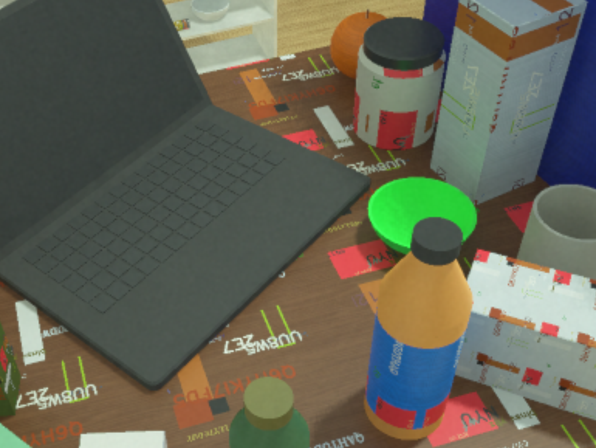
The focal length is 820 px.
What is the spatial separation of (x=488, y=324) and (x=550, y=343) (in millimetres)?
43

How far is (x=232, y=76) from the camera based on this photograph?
97.6 cm

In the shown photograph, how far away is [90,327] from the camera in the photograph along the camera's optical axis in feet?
2.248

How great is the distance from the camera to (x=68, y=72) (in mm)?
789

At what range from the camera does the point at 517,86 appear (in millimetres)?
735

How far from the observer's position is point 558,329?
612 mm

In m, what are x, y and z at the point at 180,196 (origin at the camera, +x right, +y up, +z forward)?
(-0.117, 0.028, 0.805)

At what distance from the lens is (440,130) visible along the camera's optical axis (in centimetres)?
82.1

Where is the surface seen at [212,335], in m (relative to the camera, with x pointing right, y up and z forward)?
(-0.073, -0.095, 0.690)

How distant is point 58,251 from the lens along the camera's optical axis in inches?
29.43

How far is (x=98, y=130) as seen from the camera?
81.3cm

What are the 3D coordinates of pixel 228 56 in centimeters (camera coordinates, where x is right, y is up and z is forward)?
(-20.4, 48.1, 236.5)

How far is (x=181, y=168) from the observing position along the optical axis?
0.837m
